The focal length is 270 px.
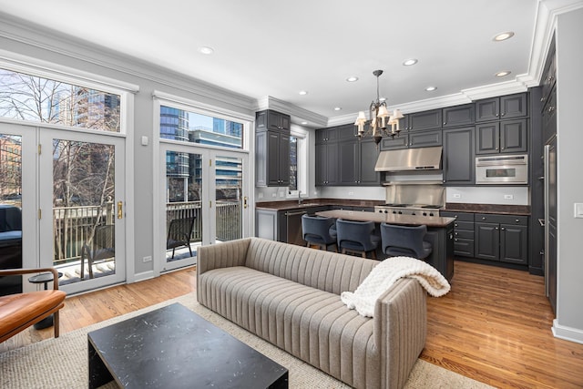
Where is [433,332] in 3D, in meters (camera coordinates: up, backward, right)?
(-1.21, -2.42, 1.25)

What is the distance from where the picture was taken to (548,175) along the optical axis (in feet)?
9.34

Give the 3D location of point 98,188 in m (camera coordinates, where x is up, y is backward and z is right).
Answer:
(0.08, -3.37, -2.36)

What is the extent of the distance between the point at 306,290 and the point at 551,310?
260cm

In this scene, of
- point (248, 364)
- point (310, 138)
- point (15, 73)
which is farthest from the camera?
point (310, 138)

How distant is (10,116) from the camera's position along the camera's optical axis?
2.76 m

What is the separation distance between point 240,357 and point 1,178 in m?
3.05

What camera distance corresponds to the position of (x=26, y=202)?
2.84m

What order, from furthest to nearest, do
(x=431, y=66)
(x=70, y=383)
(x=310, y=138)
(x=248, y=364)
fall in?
1. (x=310, y=138)
2. (x=431, y=66)
3. (x=70, y=383)
4. (x=248, y=364)

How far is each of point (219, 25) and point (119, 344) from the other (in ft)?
9.29

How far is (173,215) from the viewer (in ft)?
13.5

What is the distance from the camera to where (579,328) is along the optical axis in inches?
88.6

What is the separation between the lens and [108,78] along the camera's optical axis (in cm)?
329

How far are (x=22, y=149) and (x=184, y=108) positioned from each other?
6.47ft

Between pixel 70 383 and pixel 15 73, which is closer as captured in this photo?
pixel 70 383

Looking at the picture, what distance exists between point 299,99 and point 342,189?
2.61 meters

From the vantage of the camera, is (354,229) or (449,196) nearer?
(354,229)

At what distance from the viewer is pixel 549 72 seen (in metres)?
2.95

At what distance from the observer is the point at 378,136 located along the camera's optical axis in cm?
368

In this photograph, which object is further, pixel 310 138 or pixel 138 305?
pixel 310 138

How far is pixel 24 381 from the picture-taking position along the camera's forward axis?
1.80 metres

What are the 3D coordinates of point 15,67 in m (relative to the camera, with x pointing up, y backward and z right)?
(1.26, -2.74, -2.76)

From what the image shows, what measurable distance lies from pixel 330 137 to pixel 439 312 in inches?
183
